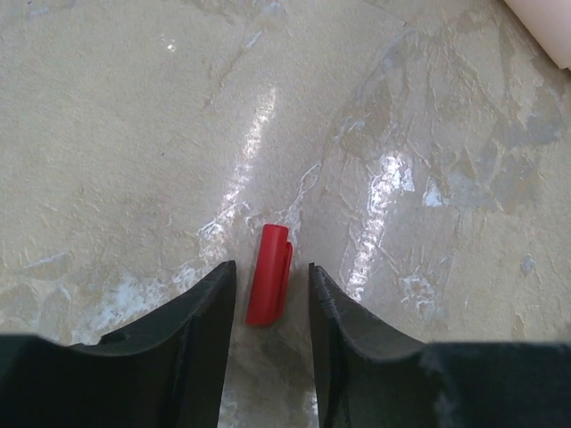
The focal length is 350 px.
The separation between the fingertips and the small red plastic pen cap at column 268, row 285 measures 0.2 in.
